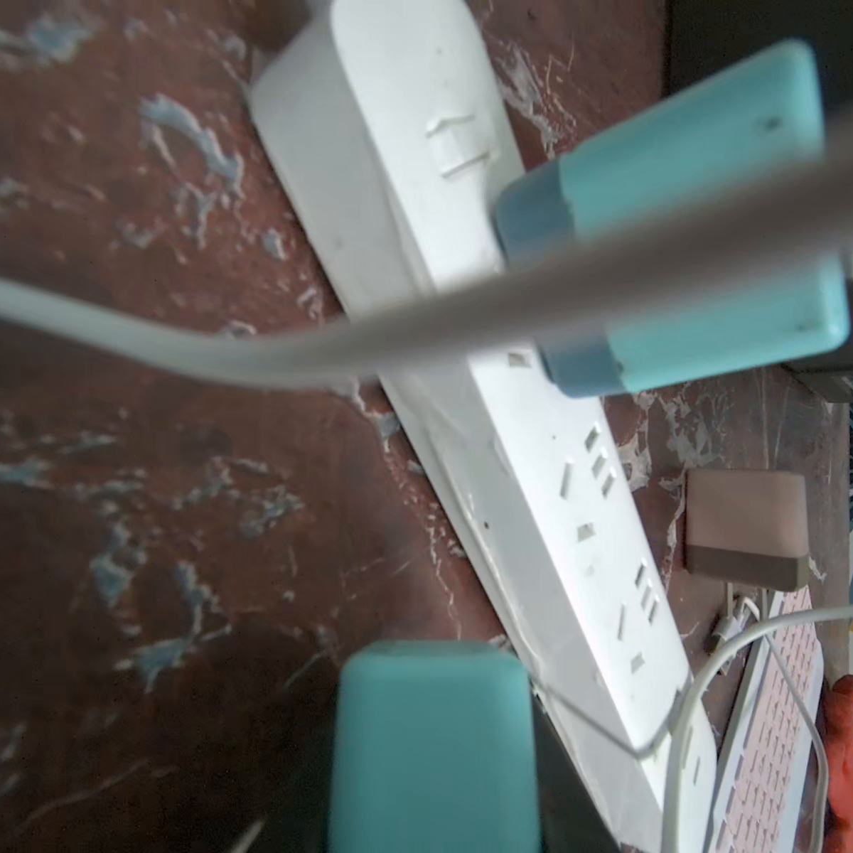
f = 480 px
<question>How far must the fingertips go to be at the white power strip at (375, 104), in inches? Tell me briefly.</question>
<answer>From the end effector fingertips to the white power strip at (375, 104) it is 3.9 inches.</answer>
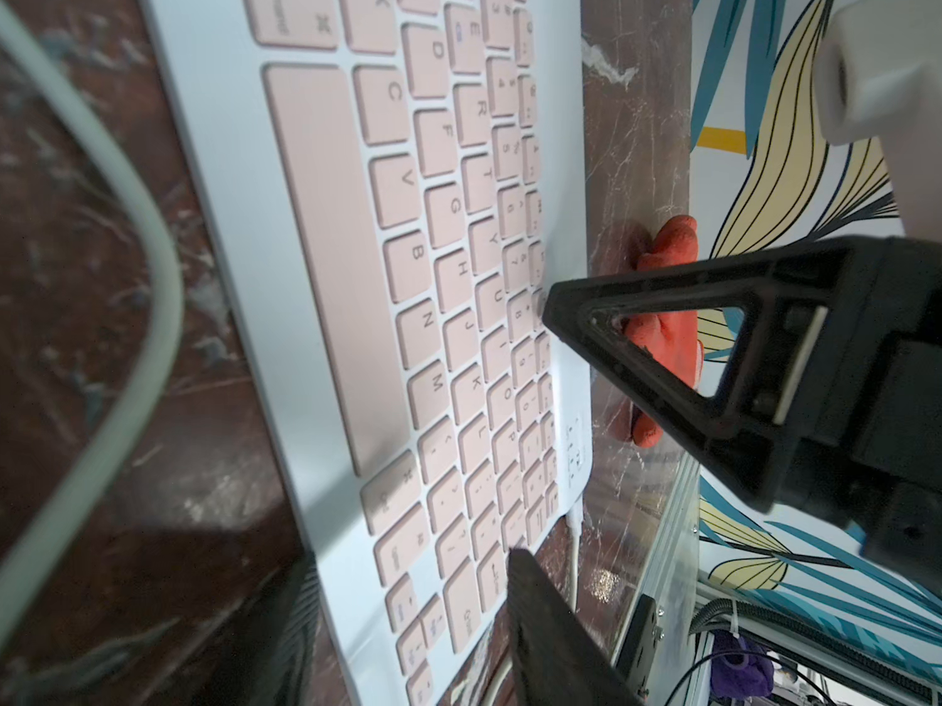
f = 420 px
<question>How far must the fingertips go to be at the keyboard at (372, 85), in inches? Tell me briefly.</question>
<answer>From the end effector fingertips to the keyboard at (372, 85) it is 4.0 inches.</answer>
